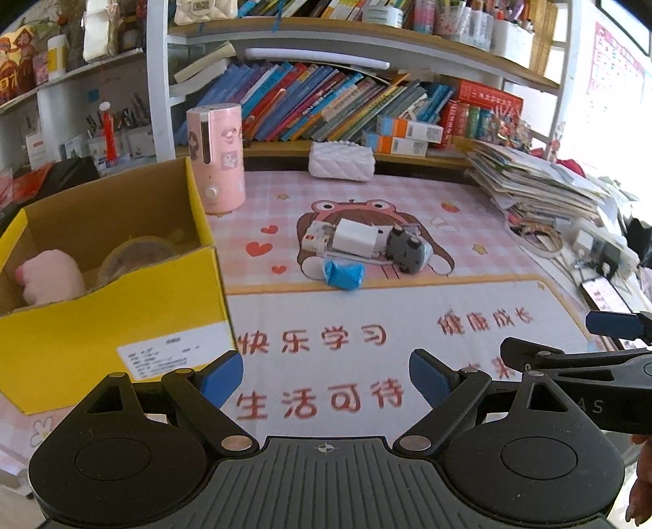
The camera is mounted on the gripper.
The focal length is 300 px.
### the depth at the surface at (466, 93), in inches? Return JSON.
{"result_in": 23.3}

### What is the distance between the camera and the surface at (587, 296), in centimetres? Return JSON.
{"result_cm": 33.0}

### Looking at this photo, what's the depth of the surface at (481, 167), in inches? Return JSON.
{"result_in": 21.1}

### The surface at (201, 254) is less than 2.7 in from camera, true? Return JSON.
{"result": false}

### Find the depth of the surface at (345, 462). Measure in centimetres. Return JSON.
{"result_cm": 5.5}

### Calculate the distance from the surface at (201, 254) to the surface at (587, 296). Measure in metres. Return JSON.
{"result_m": 0.489}

